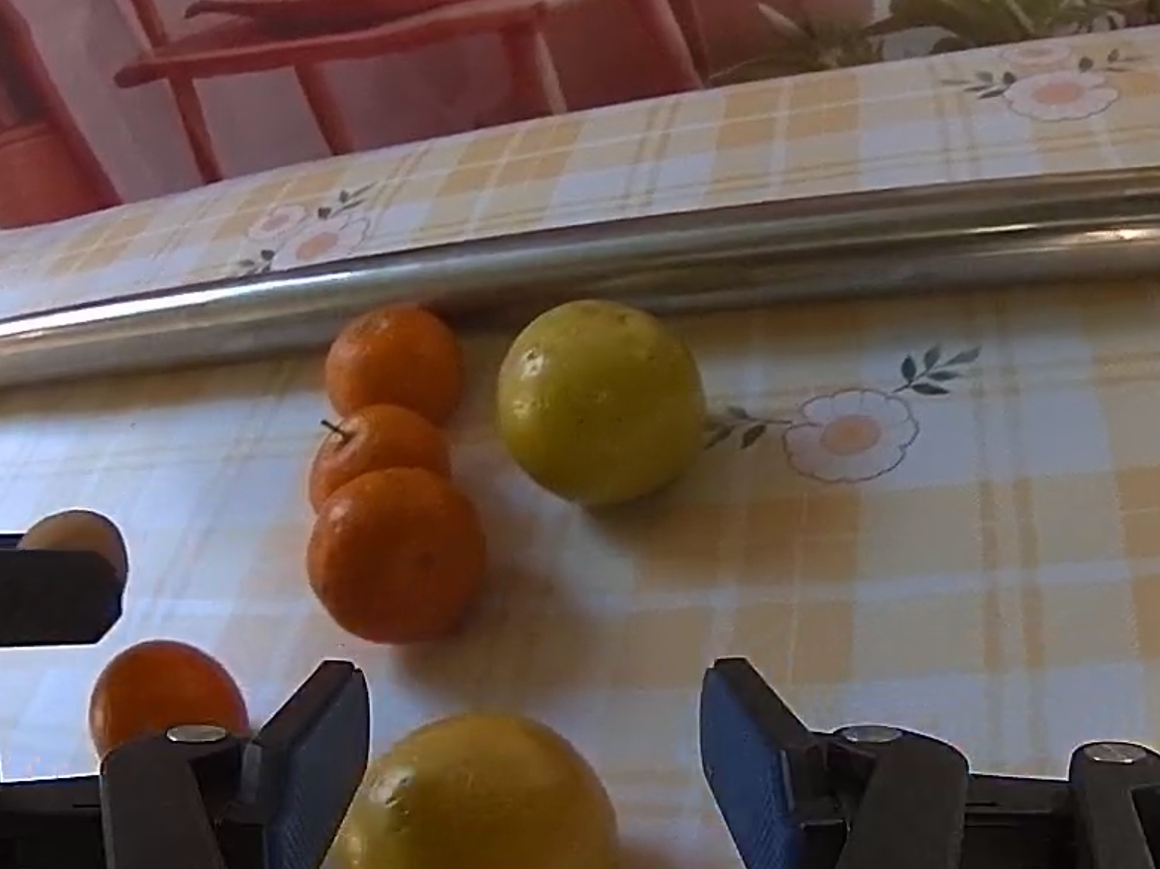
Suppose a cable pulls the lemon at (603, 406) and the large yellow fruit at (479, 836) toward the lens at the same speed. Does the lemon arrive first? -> no
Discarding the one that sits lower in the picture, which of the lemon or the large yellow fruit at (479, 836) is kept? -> the lemon
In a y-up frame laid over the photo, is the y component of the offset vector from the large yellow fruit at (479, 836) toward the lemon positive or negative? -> positive
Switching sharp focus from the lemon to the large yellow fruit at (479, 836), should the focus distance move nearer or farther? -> nearer
